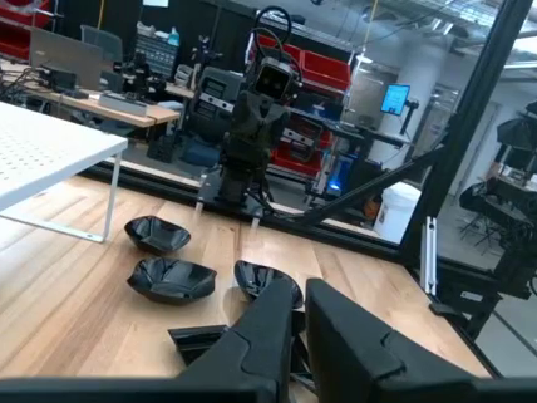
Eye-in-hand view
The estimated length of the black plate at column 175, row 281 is 9 cm.
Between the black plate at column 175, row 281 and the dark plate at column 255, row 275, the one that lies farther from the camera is the dark plate.
